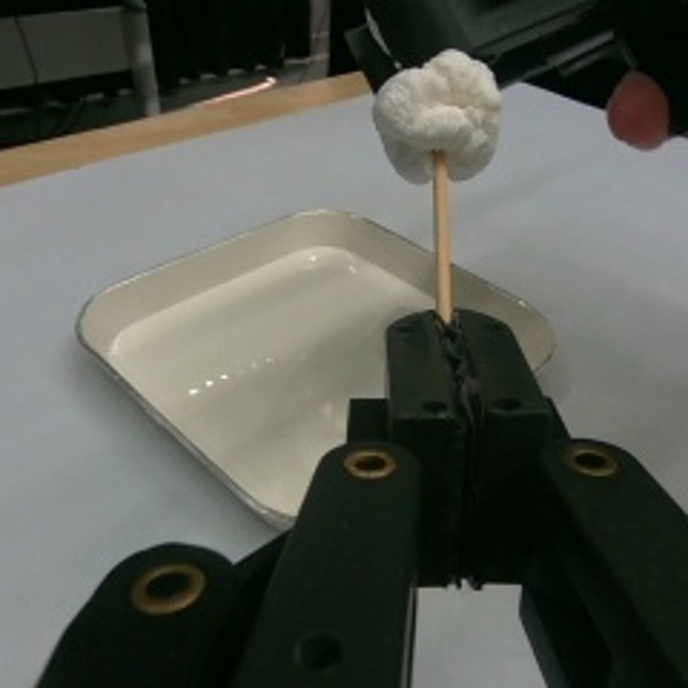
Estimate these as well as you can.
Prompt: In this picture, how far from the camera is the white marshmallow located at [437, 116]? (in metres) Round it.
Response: 0.09 metres

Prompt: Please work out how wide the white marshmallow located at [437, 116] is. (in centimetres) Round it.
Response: 2 centimetres

